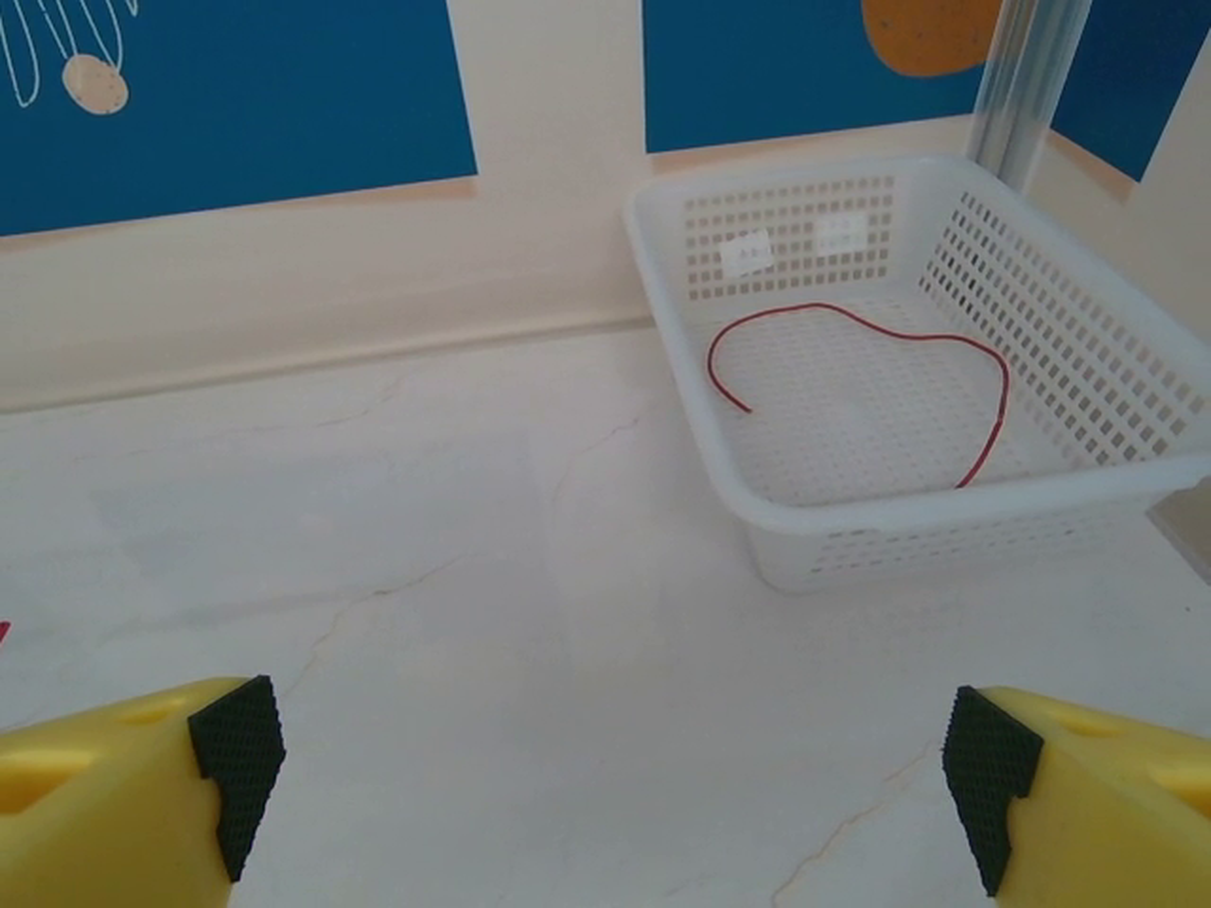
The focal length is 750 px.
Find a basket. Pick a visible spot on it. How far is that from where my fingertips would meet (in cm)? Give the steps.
Where the fingertips would meet: at (612, 720), depth ~ 9.4 cm
Basket: at (859, 436), depth ~ 48.6 cm
Forward = object depth - fingertip depth = 48.6 - 9.4 = 39.2 cm
Right of the fingertips ~ 16.8 cm
Down from the fingertips ~ -4.5 cm
Total distance = sqrt(forward**2 + right**2 + down**2) = sqrt(39.2**2 + 16.8**2 + (-4.5)**2) = 42.9 cm
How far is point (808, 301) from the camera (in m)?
0.60
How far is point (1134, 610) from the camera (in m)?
0.39
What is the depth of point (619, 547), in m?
0.44
